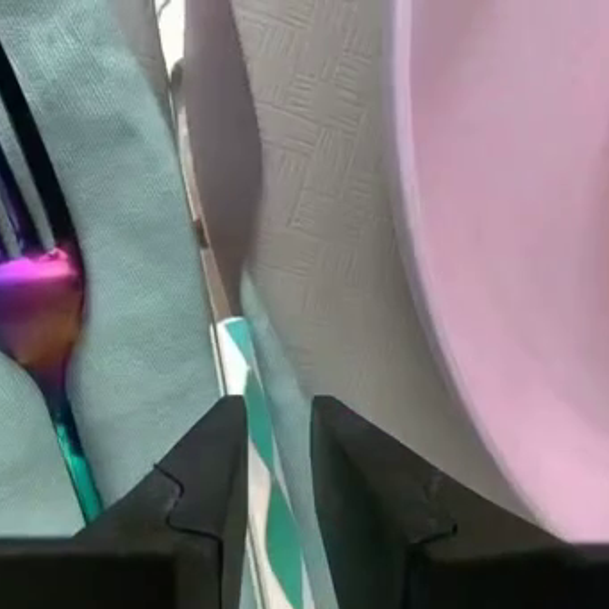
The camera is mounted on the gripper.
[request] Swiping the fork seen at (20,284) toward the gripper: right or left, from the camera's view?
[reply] Right.
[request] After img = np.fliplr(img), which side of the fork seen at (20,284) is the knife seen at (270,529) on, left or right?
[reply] Left.
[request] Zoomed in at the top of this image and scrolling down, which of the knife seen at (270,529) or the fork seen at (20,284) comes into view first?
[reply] The fork.
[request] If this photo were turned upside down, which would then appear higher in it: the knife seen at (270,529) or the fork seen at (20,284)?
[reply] The knife.
